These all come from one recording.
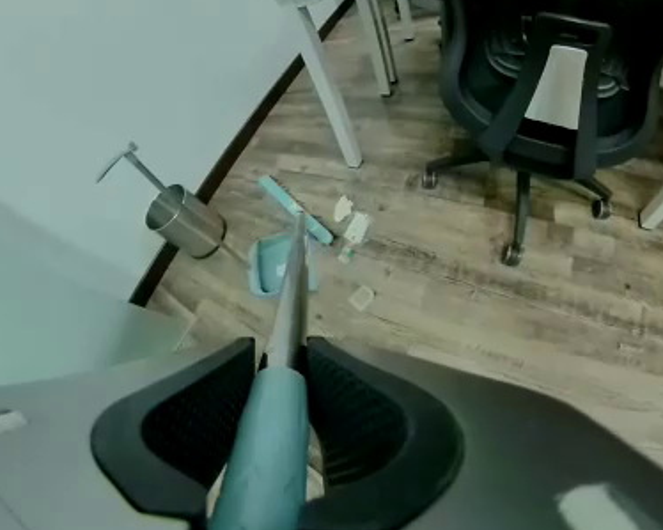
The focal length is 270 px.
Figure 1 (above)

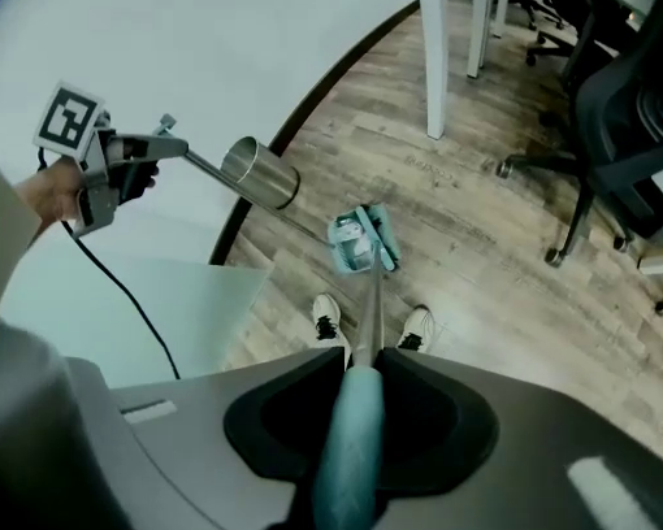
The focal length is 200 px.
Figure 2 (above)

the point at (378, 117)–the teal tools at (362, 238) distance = 601 millimetres.
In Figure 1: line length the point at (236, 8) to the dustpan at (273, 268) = 1380 millimetres.
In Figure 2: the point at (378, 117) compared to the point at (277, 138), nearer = The point at (378, 117).
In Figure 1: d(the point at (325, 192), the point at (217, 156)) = 647 millimetres.
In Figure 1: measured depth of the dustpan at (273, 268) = 959 millimetres.
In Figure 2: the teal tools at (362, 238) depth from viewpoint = 706 millimetres.
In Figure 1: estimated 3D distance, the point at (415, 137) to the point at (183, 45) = 1134 millimetres.
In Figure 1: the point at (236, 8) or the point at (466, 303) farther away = The point at (236, 8).
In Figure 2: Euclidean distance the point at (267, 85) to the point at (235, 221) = 699 millimetres.
